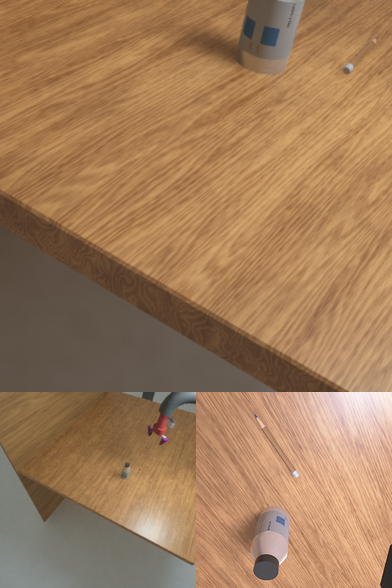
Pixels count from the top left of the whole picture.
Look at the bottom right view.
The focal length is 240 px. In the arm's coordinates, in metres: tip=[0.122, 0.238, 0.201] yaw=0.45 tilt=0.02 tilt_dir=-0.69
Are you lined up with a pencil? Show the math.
Pencil: pixel (277, 448)
Where the gripper would land: (289, 428)
Offset right in the picture ≈ -0.015 m
Offset up in the picture ≈ -0.025 m
Picture right, in the arm's axes = (cos(yaw), sin(yaw)) = (cos(0.45), sin(0.45)) = (0.900, 0.435)
Picture up, in the arm's axes = (-sin(yaw), cos(yaw)) = (-0.435, 0.900)
Move = offset right × picture right + offset up × picture up = -0.015 × (0.900, 0.435) + (-0.025) × (-0.435, 0.900) = (-0.003, -0.029) m
Goal = tip + move = (0.122, 0.238) + (-0.003, -0.029) = (0.119, 0.209) m
Length of the move = √((-0.003)² + (-0.029)²) = 0.029 m
Lined up (within 0.02 m)? 0.029 ≥ 0.02, so no
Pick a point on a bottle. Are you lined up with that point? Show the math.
Bottle: pixel (270, 542)
Where the gripper would land: (289, 428)
Offset right in the picture ≈ -0.020 m
Offset up in the picture ≈ -0.120 m
Picture right, in the arm's axes = (cos(yaw), sin(yaw)) = (cos(0.45), sin(0.45)) = (0.900, 0.435)
Picture up, in the arm's axes = (-sin(yaw), cos(yaw)) = (-0.435, 0.900)
Move = offset right × picture right + offset up × picture up = -0.020 × (0.900, 0.435) + (-0.120) × (-0.435, 0.900) = (0.034, -0.117) m
Goal = tip + move = (0.122, 0.238) + (0.034, -0.117) = (0.156, 0.121) m
Length of the move = √(0.034² + (-0.117)²) = 0.122 m
Lined up (within 0.02 m)? 0.122 ≥ 0.02, so no
